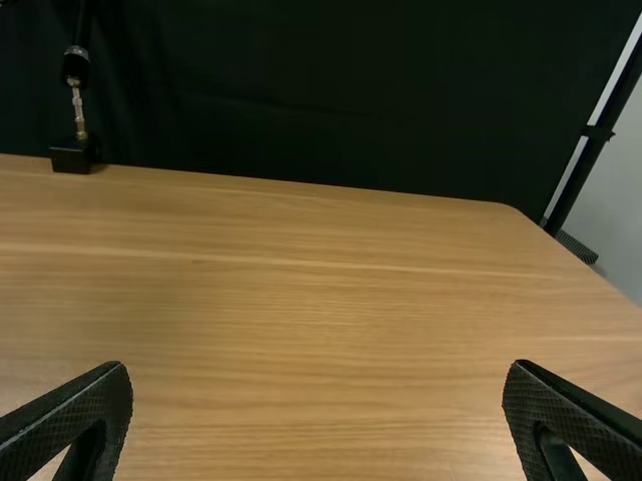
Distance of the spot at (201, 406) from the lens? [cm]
About 25.7 cm
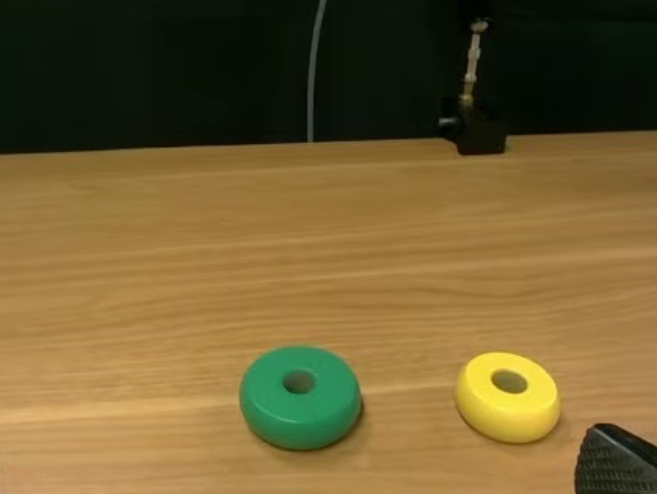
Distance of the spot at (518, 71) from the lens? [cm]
About 72.3 cm
